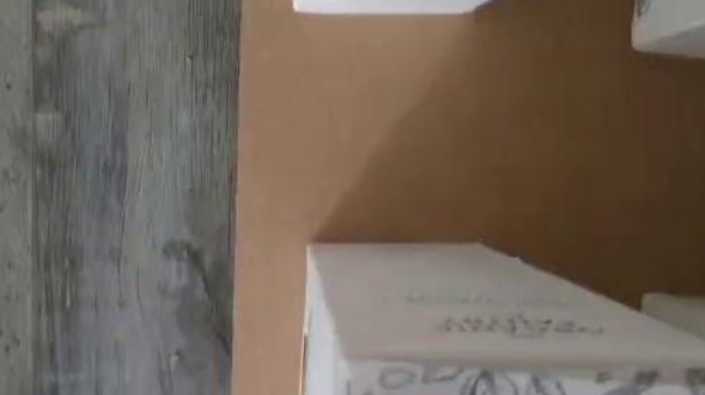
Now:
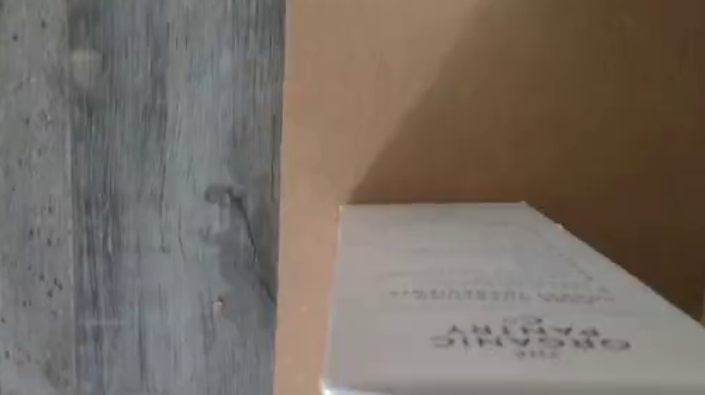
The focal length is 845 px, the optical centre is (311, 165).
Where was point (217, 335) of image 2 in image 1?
[174, 389]
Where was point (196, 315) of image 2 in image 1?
[153, 369]
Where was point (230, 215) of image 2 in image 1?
[187, 269]
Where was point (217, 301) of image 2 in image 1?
[174, 355]
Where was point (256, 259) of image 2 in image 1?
[213, 312]
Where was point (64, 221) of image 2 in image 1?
[23, 276]
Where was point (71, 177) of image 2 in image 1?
[31, 233]
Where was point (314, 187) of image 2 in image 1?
[267, 234]
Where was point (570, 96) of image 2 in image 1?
[504, 147]
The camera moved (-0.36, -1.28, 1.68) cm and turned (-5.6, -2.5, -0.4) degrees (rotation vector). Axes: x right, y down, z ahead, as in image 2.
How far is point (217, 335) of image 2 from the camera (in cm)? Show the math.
Match in image 1: (174, 389)
Lens distortion: small
Without the rotation = (174, 389) rotated by (5.6, 2.5, 0.4) degrees = (213, 301)
Shift in y = 301 − 335 = -34 px
Pixels from centre = 301 − 165 = 136 px
Depth = (focal length × move down − pixels from centre × move ahead) ÷ shift = (845 × (-1.28) − 136 × 1.68) ÷ (-34) = (-1081.6 − 228.48) ÷ (-34) = -1310.08 ÷ (-34) = 38.5 cm
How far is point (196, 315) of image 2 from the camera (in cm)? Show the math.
Match in image 1: (153, 369)
Lens distortion: small
Without the rotation = (153, 369) rotated by (5.6, 2.5, 0.4) degrees = (192, 281)
Shift in y = 281 − 315 = -34 px
Pixels from centre = 281 − 165 = 116 px
Depth = (focal length × move down − pixels from centre × move ahead) ÷ shift = (845 × (-1.28) − 116 × 1.68) ÷ (-34) = (-1081.6 − 194.88) ÷ (-34) = -1276.48 ÷ (-34) = 37.5 cm
